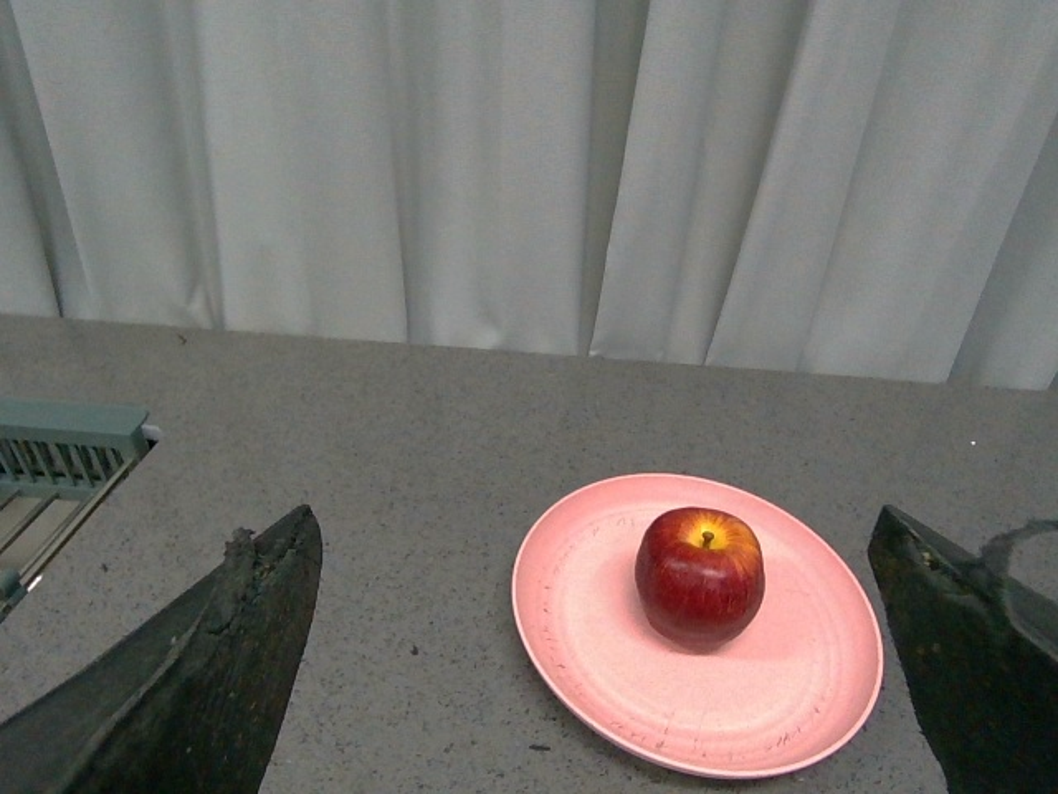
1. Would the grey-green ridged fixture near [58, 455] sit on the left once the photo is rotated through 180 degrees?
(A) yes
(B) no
(B)
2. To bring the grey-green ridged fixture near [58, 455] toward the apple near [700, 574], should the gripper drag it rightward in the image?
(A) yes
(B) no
(A)
